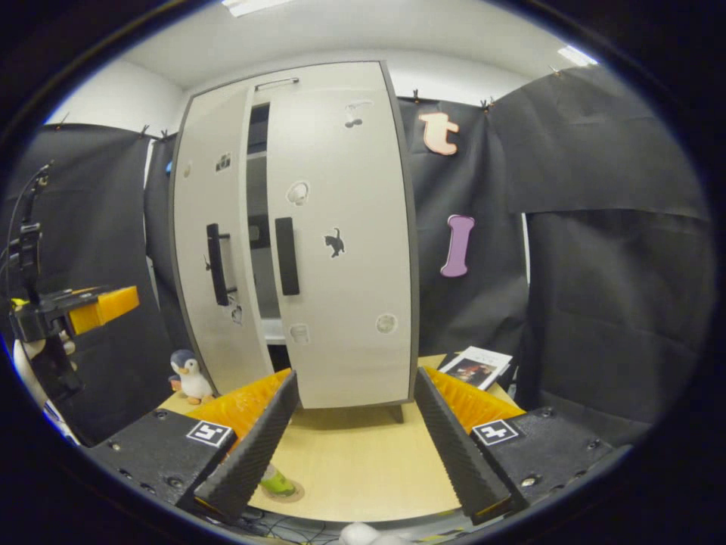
Tell me the distance between the camera and the surface at <160, 222>. Answer in cm.

86.3 centimeters

For this image, determine the depth of the surface at <496, 334>. Answer in cm.

103.9 centimeters

The surface at <451, 338> and the surface at <524, 204>: which one is nearer to the camera?

the surface at <524, 204>

What's the distance from my viewpoint to the surface at <167, 163>? Answer in cm.

80.4 centimeters

Quick one: depth of the surface at <381, 148>? Answer in cm.

36.9 centimeters

